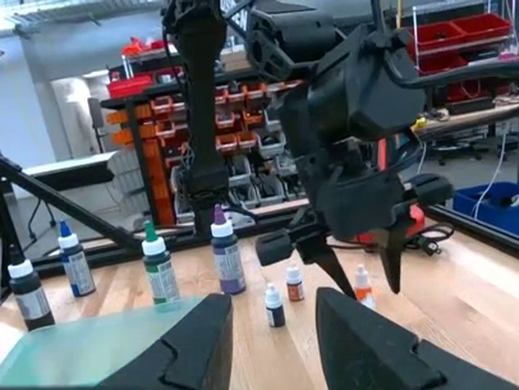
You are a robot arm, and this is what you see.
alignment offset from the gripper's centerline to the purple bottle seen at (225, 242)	2.4 centimetres left, then 14.4 centimetres down.
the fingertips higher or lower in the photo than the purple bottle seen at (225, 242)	Lower.
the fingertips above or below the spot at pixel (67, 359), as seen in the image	Above.
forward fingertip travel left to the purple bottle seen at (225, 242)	39.9 centimetres.
